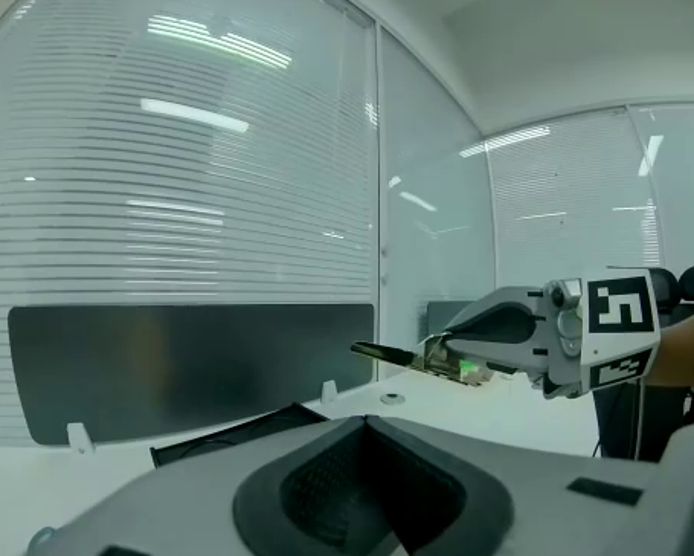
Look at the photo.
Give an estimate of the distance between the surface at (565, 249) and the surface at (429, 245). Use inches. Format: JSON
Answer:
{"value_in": 44.5}
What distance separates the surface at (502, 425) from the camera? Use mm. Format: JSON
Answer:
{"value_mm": 376}
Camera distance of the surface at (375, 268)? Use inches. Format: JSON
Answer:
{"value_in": 28.7}
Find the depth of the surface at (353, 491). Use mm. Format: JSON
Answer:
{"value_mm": 76}
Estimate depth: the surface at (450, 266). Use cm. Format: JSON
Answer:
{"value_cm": 104.9}
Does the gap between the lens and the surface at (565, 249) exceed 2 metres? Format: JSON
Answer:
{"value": false}
